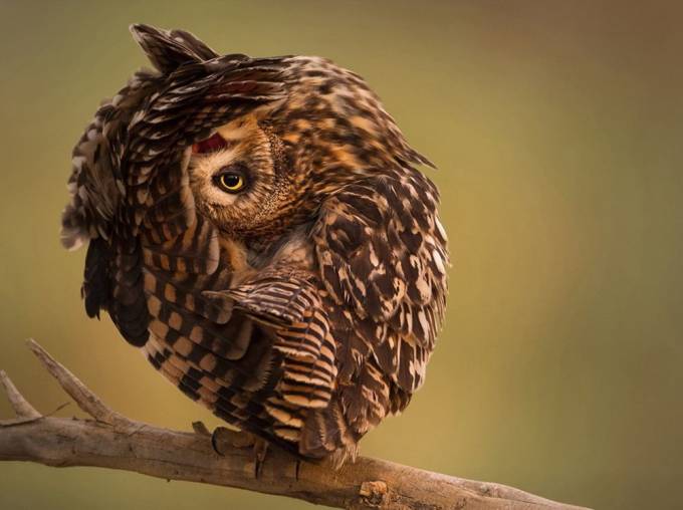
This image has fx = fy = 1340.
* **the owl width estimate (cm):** 20
